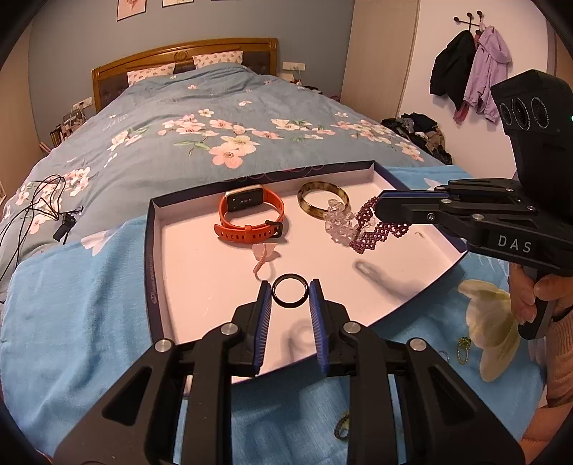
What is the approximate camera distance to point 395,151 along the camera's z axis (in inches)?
25.08

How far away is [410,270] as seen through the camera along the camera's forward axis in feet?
0.649

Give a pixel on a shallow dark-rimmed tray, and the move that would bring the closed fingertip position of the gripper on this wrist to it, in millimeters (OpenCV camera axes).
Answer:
(151, 250), offset (-116, -18, 30)

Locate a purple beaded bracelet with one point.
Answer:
(376,234)

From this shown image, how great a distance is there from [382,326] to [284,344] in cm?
8.0

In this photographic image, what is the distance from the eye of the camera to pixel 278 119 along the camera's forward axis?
0.762 metres

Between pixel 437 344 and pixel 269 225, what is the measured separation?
0.621 feet

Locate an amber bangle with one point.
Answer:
(322, 199)

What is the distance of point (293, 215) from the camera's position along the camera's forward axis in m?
0.237

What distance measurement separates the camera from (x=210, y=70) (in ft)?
4.273

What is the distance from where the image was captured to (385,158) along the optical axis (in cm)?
57.3

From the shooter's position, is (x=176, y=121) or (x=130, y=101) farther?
(x=130, y=101)

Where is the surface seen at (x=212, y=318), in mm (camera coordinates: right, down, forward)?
(-57, 66, 149)

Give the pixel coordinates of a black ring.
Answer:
(289, 306)

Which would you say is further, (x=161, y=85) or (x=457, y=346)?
(x=161, y=85)

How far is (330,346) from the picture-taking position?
0.072m

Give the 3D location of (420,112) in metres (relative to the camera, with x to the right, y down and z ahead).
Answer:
(1.095, -0.986, 1.397)

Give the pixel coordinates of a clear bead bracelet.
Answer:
[338,222]

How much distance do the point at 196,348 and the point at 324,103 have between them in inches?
46.87

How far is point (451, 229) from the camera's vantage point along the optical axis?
97mm

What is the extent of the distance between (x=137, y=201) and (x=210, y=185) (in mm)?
211

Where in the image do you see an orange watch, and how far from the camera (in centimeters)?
(251, 218), 22.7 centimeters

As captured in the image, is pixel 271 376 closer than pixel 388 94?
Yes
